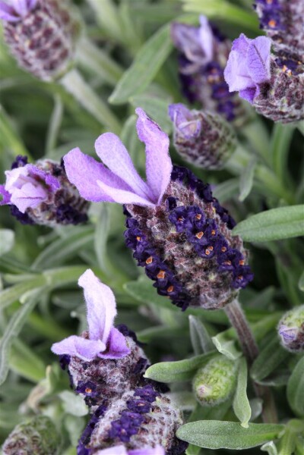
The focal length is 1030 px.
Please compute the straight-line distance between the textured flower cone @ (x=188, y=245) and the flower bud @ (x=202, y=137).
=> 1.4 in
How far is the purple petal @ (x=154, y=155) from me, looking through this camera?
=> 6.9 in
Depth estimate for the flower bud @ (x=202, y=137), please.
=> 8.2 in
